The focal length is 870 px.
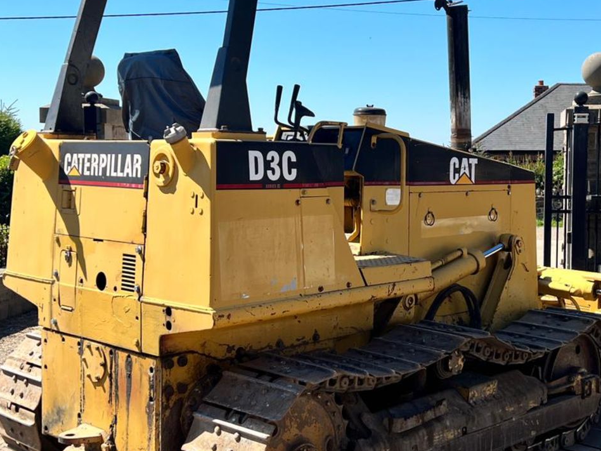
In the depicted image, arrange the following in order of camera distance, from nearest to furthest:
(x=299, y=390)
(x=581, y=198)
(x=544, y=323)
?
(x=299, y=390) → (x=544, y=323) → (x=581, y=198)

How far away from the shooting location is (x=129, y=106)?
16.1 feet

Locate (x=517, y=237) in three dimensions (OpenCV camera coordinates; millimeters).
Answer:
(1559, 88, 6115)

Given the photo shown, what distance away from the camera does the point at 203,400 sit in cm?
427

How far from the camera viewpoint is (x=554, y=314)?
19.8 ft

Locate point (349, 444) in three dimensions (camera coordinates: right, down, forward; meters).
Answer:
(0.26, 1.12, 4.48)

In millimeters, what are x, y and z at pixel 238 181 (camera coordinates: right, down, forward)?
(-279, -203, 4031)

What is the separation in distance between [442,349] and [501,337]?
1.05 meters

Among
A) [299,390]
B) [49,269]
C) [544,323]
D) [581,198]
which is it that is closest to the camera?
[299,390]

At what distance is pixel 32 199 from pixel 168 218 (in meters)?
1.26

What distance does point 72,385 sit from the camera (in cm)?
482

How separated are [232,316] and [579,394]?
9.77ft

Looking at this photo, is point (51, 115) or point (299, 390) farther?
point (51, 115)

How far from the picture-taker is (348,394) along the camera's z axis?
4588 millimetres

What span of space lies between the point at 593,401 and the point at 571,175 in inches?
210

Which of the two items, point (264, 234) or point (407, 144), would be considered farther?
point (407, 144)

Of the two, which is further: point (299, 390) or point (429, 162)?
point (429, 162)

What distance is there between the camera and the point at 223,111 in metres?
4.15

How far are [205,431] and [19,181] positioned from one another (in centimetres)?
194

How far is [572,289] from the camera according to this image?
6.68 meters

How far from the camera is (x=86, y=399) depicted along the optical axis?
4719 mm

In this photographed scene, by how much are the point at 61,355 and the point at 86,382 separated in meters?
0.26

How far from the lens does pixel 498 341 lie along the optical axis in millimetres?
5124
